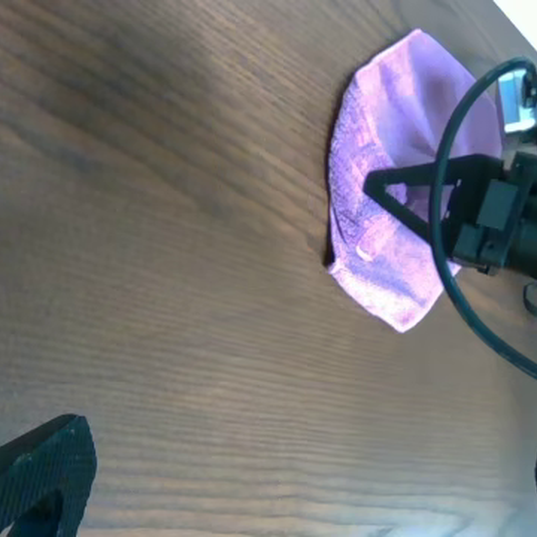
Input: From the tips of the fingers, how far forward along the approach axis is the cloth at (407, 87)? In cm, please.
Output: 35.9 centimeters.
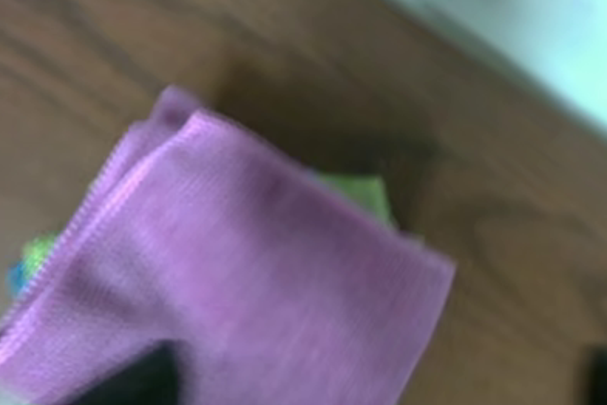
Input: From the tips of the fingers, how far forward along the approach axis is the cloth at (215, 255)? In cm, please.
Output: 8.4 centimeters.
